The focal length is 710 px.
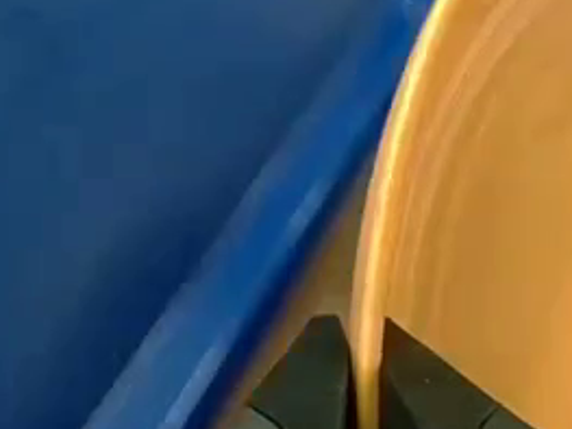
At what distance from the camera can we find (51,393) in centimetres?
18.3

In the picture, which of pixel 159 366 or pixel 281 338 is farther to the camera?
pixel 281 338

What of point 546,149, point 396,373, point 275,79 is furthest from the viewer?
point 275,79

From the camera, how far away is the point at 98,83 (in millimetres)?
221

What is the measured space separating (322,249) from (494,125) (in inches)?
3.39

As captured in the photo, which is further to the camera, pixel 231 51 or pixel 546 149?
pixel 231 51

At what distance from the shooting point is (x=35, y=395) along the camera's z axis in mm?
181

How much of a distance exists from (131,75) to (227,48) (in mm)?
37

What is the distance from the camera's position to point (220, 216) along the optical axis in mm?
222

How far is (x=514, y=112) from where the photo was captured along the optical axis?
0.466 ft

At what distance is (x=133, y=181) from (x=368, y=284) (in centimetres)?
13.4

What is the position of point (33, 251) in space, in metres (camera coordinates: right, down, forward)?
(-0.069, 0.010, 0.194)

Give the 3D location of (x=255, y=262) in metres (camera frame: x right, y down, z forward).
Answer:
(-0.009, 0.014, 0.208)

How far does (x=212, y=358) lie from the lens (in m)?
0.188

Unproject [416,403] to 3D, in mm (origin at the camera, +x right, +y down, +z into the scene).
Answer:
(14, 21, 76)

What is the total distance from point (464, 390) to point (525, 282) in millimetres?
72

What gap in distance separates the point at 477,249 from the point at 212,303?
0.296 ft

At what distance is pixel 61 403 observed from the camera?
183 mm

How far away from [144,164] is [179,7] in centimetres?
6.2

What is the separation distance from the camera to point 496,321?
0.458ft

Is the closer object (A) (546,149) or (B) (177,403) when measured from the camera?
(A) (546,149)

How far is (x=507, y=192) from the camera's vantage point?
5.61 inches

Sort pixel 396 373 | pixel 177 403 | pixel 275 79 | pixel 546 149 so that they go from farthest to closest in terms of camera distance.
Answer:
pixel 275 79 > pixel 177 403 > pixel 546 149 > pixel 396 373
